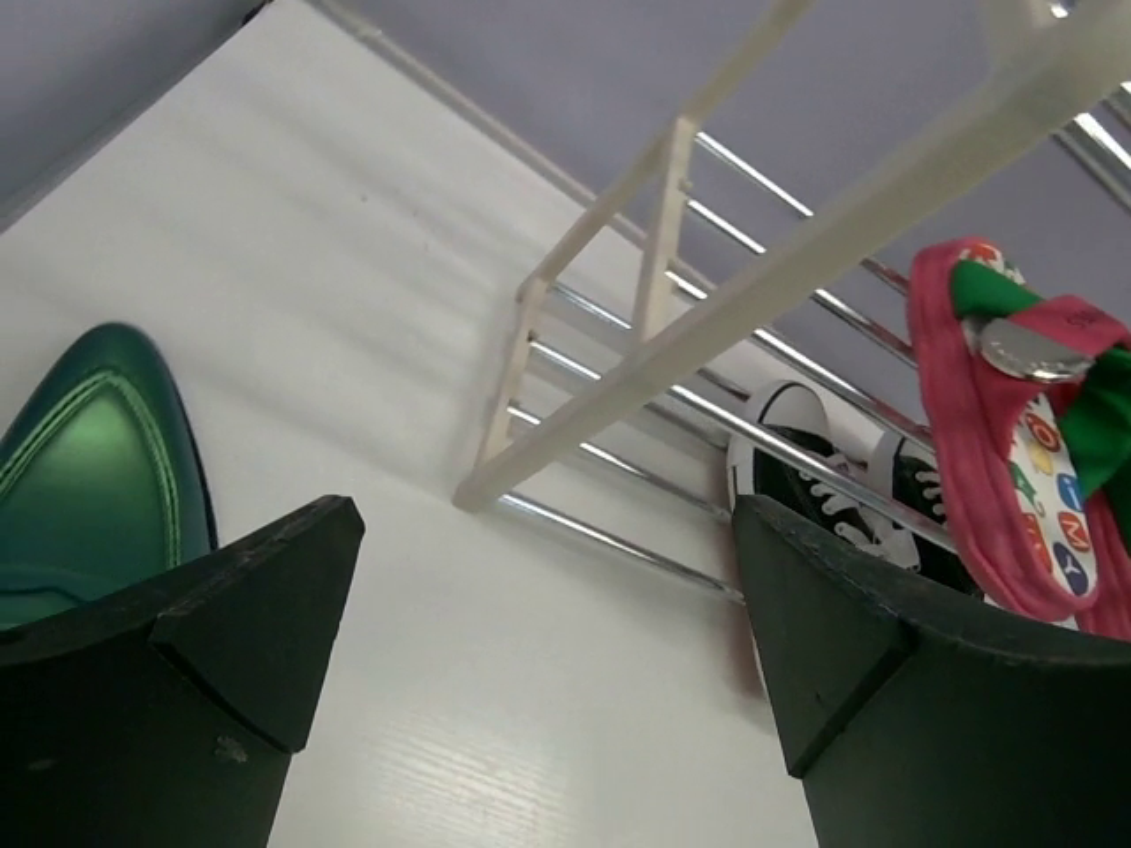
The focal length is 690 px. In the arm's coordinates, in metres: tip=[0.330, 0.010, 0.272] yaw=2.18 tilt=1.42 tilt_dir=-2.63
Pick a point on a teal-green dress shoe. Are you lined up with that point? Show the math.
Teal-green dress shoe: pixel (103, 493)
Spot straight below the gripper: (294, 680)
Offset right in the picture ≈ -0.099 m
Offset up in the picture ≈ 0.061 m
Picture right, in the arm's axes = (cos(yaw), sin(yaw)) = (cos(2.18), sin(2.18)) = (-0.572, 0.820)
Picture up, in the arm's axes = (-sin(yaw), cos(yaw)) = (-0.820, -0.572)
Move = offset right · picture right + offset up · picture up = -0.099 · (-0.572, 0.820) + 0.061 · (-0.820, -0.572) = (0.007, -0.116) m
New position = tip + move = (0.330, 0.010) + (0.007, -0.116) = (0.337, -0.106) m
Length of the move = √(0.007² + (-0.116)²) = 0.116 m
Lined up (within 0.02 m)? 0.116 ≥ 0.02, so no
